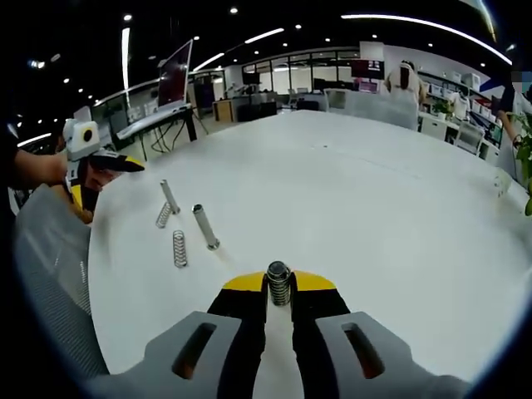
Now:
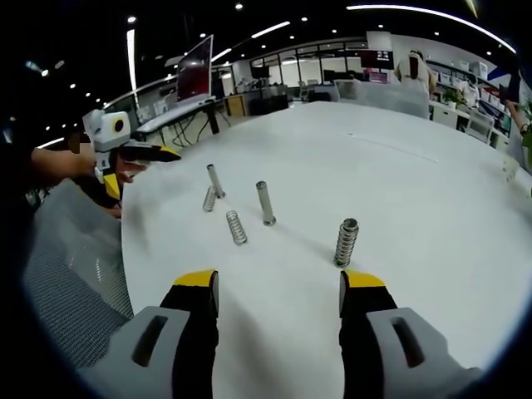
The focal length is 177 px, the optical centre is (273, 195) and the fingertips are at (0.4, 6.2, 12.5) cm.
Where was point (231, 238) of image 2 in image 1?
[173, 260]
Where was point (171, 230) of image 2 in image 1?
[128, 245]
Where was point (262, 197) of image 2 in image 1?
[200, 221]
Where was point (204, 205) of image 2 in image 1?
[157, 221]
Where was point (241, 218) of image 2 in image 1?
[187, 238]
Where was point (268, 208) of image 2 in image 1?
[209, 231]
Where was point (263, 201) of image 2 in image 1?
[202, 225]
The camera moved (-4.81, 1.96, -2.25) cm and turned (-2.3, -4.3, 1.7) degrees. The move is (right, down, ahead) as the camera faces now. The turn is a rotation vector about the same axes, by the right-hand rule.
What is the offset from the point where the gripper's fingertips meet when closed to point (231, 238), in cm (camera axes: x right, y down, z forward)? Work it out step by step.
Same point in image 1: (173, 260)
Lens distortion: too large to triangulate
Estimated depth ≈ 21.1 cm
Right of the camera ≈ -5.1 cm
Down from the camera ≈ 5.3 cm
Offset = (right, down, depth) − fingertips = (-5.1, 5.3, 21.1) − (0.4, 6.2, 12.5) = (-5.5, -0.9, 8.6) cm
Between the fingers? no
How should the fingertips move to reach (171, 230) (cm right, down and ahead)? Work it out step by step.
Same point in image 1: (128, 245)
Lens distortion: too large to triangulate
Estimated depth ≈ 23.7 cm
Right of the camera ≈ -15.7 cm
Down from the camera ≈ 5.4 cm
Offset = (right, down, depth) − fingertips = (-15.7, 5.4, 23.7) − (0.4, 6.2, 12.5) = (-16.1, -0.8, 11.2) cm
Between the fingers? no
